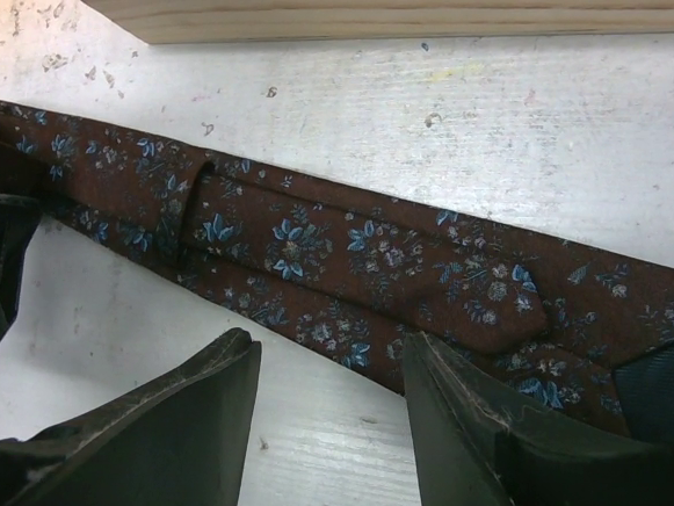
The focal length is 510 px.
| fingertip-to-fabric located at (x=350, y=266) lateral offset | right 0.8 cm |
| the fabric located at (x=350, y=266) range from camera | 19.1 cm |
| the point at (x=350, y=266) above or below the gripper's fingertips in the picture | above |
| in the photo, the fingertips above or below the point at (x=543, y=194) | below |
